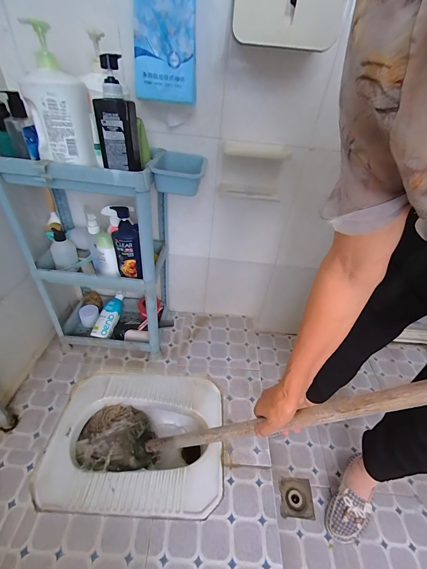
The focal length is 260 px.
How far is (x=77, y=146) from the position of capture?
1.820 feet

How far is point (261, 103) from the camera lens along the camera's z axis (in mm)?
690

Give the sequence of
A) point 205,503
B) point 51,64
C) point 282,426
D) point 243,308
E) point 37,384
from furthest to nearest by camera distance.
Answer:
point 243,308
point 37,384
point 205,503
point 51,64
point 282,426

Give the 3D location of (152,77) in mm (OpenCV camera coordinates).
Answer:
(-137, -464, 577)

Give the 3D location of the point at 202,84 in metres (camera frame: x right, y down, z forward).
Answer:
(-0.028, -0.495, 0.639)

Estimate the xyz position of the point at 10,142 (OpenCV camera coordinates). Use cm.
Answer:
(-45.4, -31.8, 57.9)

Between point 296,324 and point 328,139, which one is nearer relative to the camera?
point 328,139

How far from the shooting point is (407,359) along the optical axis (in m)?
1.175

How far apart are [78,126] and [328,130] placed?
0.630 metres

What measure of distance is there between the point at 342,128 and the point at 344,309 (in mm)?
245

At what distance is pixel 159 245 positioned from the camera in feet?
2.963

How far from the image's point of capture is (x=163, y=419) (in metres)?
0.913

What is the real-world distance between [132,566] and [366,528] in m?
0.616

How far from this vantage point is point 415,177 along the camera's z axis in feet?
0.610

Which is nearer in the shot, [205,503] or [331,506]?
[205,503]

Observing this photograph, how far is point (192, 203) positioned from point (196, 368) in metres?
0.580

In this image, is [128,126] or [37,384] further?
[37,384]

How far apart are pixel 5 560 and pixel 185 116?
1.106m

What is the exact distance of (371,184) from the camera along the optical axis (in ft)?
0.789

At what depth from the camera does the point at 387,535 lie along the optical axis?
70.8 cm

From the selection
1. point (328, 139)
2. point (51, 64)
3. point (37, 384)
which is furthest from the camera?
point (37, 384)

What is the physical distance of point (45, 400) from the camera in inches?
32.25

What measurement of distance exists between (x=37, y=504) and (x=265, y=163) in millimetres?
1075
